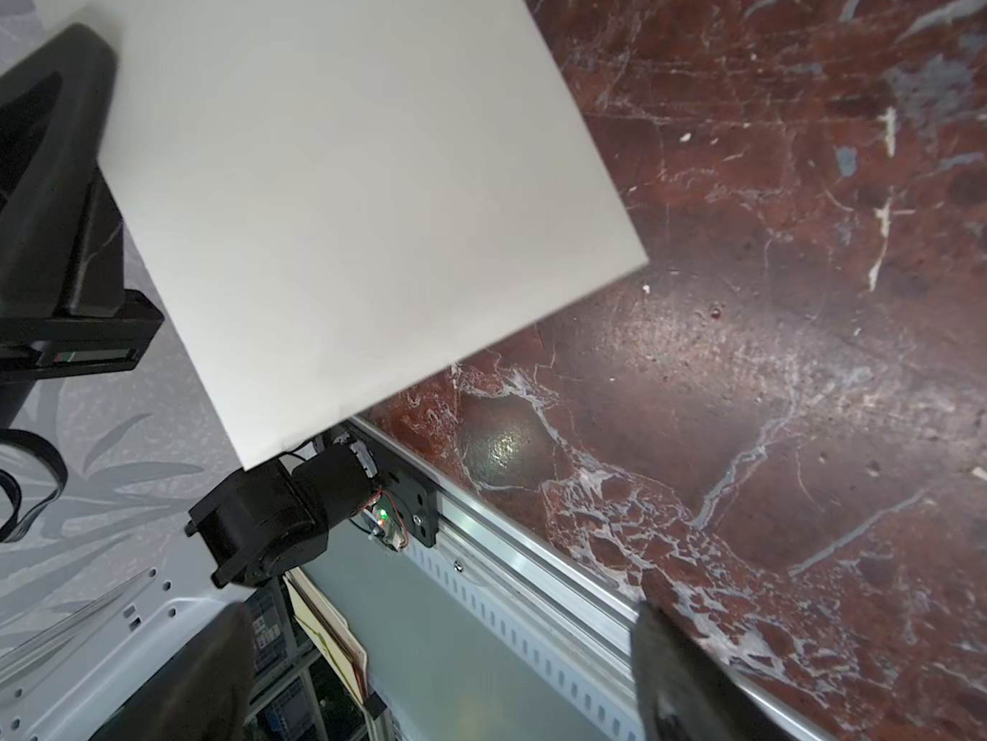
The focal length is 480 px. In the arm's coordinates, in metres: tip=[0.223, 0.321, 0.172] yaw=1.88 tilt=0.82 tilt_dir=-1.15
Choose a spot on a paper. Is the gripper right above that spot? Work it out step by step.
Paper: at (355, 173)
Spot straight below the gripper: (744, 330)
Gap right in the picture ≈ -0.082 m
Gap up in the picture ≈ 0.061 m
Picture right, in the arm's axes = (cos(yaw), sin(yaw)) = (cos(1.88), sin(1.88)) = (-0.304, 0.953)
Picture up, in the arm's axes = (-sin(yaw), cos(yaw)) = (-0.953, -0.304)
Move = gap right × picture right + gap up × picture up = -0.082 × (-0.304, 0.953) + 0.061 × (-0.953, -0.304) = (-0.033, -0.097) m
Goal = tip + move = (0.223, 0.321) + (-0.033, -0.097) = (0.190, 0.224) m
Distance to move = √((-0.033)² + (-0.097)²) = 0.102 m
Lined up (within 0.02 m)? 0.102 ≥ 0.02, so no
